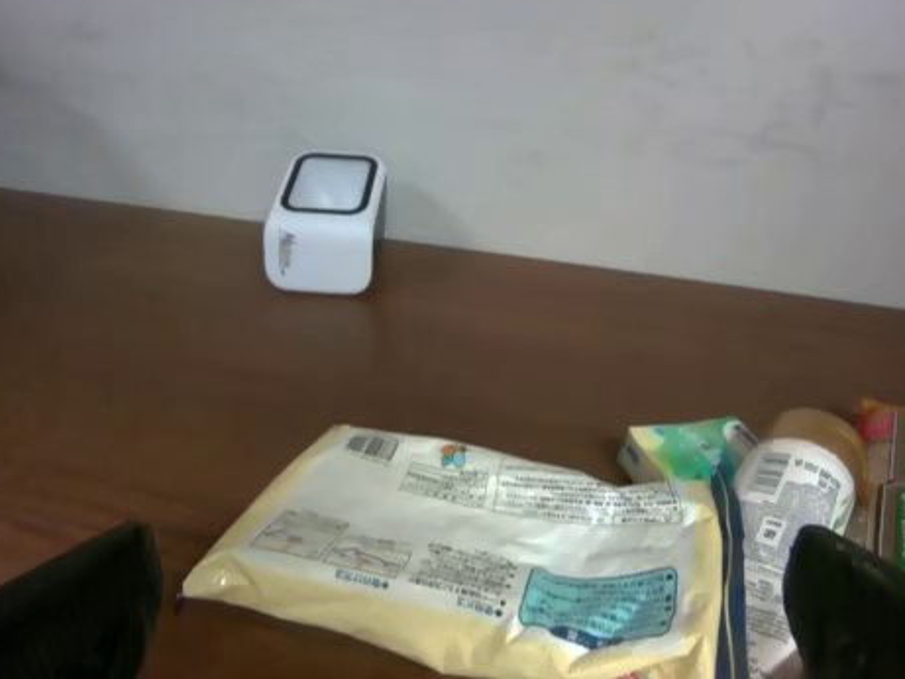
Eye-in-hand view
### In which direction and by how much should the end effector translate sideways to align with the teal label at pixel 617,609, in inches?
From here, 2.1 inches right.

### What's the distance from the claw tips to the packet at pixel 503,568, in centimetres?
It measures 17.7 centimetres.

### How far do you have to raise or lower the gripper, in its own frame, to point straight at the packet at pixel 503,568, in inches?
The gripper should go 5.0 inches down.

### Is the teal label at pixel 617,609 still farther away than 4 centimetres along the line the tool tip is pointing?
yes

